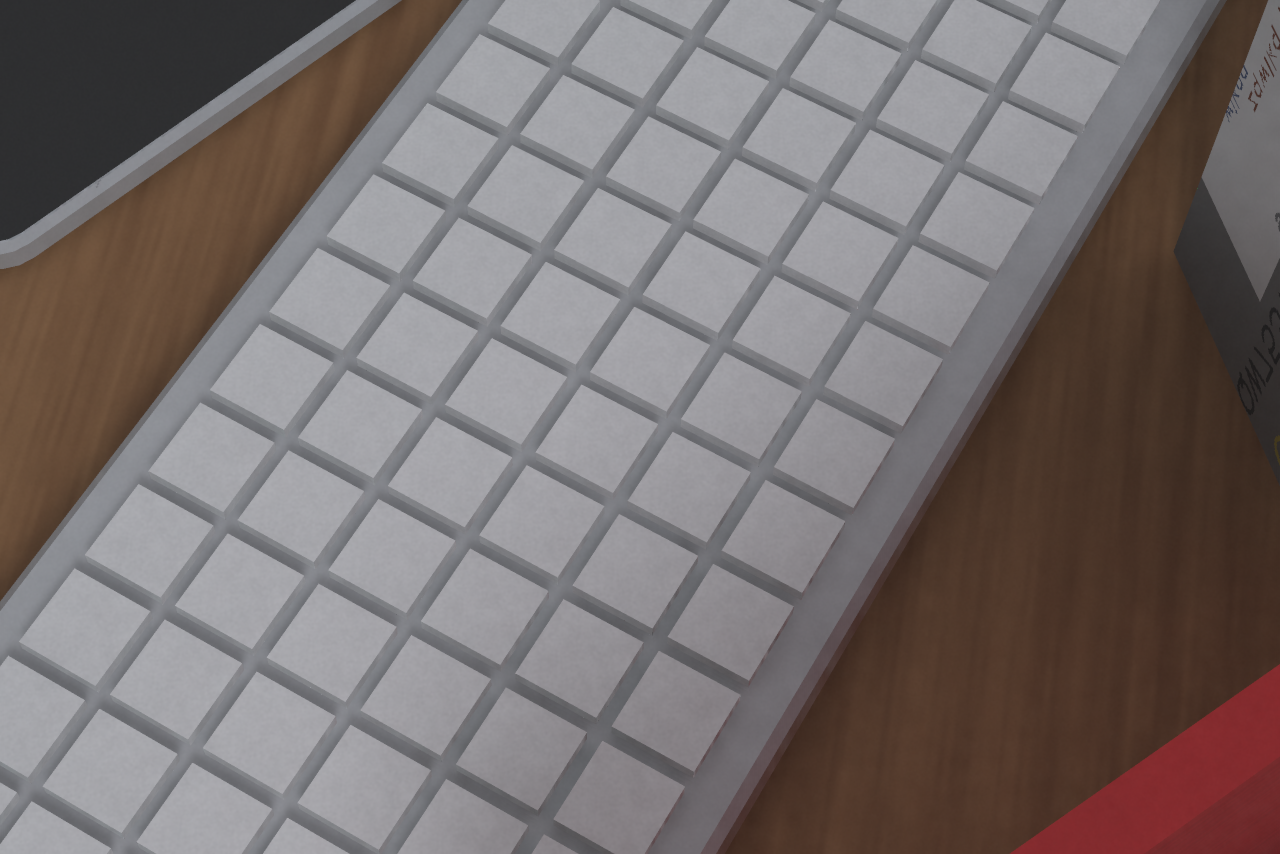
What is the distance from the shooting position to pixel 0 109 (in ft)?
1.622

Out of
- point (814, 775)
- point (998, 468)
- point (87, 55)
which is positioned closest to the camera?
point (814, 775)

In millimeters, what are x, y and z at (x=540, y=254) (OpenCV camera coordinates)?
(-19, -32, 474)

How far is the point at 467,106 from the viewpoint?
486 millimetres

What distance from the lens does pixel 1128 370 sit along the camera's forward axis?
0.480 m

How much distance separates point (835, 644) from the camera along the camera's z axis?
1.441 ft

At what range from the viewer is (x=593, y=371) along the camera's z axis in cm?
45.9

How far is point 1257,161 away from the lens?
442 mm

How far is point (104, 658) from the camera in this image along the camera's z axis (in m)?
0.431

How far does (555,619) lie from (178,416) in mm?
80

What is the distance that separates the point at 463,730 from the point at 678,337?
0.084 meters

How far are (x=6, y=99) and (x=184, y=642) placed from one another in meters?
0.127

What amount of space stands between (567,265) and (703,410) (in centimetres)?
4.1

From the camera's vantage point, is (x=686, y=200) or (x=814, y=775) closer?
(x=814, y=775)

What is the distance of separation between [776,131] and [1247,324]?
9.5 centimetres

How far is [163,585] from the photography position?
17.23 inches

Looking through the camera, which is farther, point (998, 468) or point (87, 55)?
point (87, 55)

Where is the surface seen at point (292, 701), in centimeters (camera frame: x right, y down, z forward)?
(-5.9, 4.6, 42.8)

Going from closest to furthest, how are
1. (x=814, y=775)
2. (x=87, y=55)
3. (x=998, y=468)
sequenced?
(x=814, y=775)
(x=998, y=468)
(x=87, y=55)

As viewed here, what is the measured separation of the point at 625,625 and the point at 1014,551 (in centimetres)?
7.5

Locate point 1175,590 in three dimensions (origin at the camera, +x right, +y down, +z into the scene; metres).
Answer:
(0.097, 0.030, 0.459)

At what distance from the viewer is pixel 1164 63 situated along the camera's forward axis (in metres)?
0.497

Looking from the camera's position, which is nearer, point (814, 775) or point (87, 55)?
point (814, 775)
